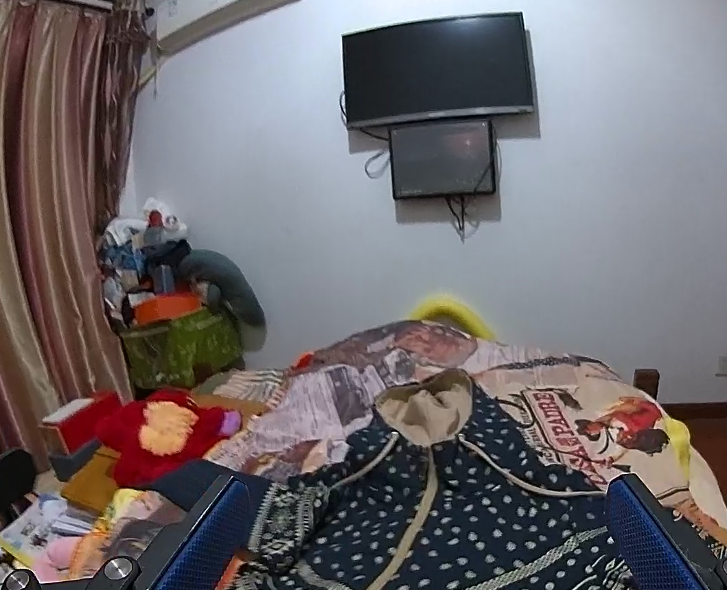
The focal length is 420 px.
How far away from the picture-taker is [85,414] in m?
1.081

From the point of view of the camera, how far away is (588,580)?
0.935 ft

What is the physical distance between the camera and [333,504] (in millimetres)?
550

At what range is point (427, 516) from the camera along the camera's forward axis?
0.469m

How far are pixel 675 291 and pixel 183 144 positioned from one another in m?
2.451

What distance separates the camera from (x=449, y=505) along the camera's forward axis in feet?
1.556

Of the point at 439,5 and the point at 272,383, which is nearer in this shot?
the point at 272,383

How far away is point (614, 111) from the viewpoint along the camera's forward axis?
1.337 meters

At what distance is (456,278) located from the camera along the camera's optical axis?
170.3cm

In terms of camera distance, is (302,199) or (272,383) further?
(302,199)

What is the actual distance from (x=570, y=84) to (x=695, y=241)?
2.667 feet

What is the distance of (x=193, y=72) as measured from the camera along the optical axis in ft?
6.354

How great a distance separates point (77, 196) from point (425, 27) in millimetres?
1755

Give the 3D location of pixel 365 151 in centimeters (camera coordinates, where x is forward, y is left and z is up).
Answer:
(172.1, 0.5, 60.7)

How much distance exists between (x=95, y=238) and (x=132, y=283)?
38.1 cm

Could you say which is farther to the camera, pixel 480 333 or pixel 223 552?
pixel 480 333

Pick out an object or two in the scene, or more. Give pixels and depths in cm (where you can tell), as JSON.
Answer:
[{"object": "mounted television", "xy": [438, 68], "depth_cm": 148.7}, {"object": "air conditioner", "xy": [228, 1]}, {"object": "red plush toy", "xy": [166, 430], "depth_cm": 76.4}, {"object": "bed", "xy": [591, 430], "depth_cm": 57.6}]

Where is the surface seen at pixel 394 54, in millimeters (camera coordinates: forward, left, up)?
(1532, -90, 994)
